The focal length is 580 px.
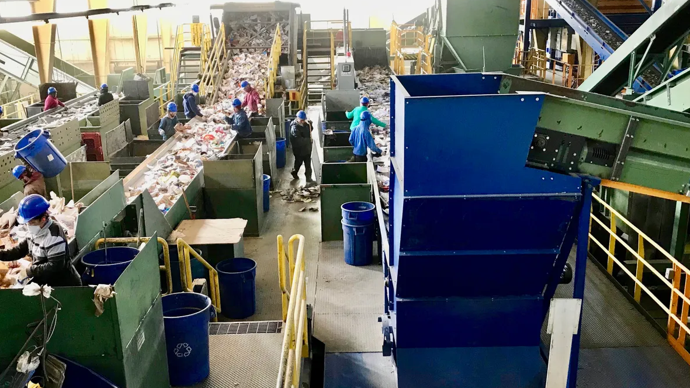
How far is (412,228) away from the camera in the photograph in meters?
4.37

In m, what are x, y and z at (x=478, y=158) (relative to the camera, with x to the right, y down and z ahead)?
(0.95, -0.25, 4.13)

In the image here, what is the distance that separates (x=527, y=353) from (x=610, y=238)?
259 cm

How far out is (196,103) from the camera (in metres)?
13.2

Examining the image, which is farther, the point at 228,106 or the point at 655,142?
the point at 228,106

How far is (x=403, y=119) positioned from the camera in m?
4.12

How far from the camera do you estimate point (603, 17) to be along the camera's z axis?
11.5 metres

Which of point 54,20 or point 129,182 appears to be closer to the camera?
point 129,182

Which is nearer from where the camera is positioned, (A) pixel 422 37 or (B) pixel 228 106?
(B) pixel 228 106

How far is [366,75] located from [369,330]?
44.5 ft

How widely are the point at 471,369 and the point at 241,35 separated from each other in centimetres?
1473

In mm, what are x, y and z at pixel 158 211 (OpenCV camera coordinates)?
(-2183, 209, 6841)

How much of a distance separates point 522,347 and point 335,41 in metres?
18.3

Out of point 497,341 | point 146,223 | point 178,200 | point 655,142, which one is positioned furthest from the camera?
point 178,200

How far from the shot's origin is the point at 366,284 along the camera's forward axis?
7.80 meters

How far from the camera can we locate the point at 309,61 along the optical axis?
19686 millimetres

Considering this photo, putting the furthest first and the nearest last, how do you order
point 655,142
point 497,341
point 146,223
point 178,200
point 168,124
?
point 168,124, point 178,200, point 146,223, point 497,341, point 655,142

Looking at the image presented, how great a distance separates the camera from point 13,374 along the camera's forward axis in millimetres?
3693

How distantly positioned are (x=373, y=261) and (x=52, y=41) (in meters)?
16.3

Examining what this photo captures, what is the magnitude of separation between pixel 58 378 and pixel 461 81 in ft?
12.8

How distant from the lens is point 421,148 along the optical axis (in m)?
4.10

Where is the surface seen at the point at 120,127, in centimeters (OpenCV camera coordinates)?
(-509, -151, 1326)

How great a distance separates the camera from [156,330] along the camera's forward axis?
461cm
